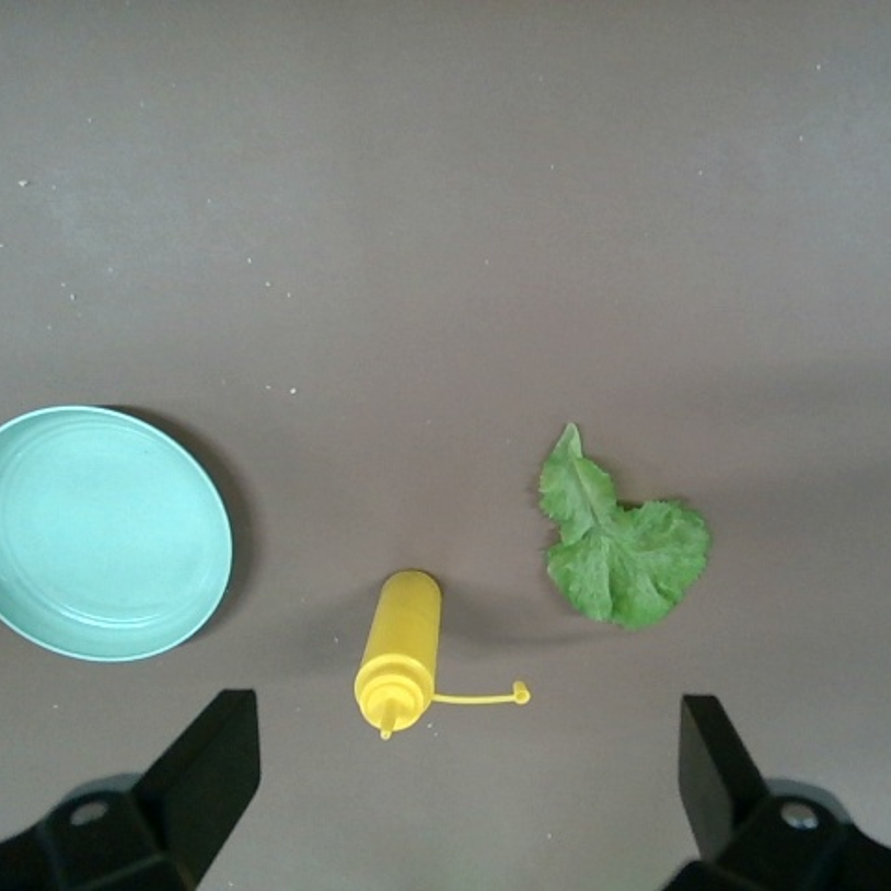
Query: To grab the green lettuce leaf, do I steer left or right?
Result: Right.
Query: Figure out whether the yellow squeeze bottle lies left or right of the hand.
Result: Left.
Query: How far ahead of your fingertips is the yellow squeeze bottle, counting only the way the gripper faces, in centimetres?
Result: 25.0 cm.
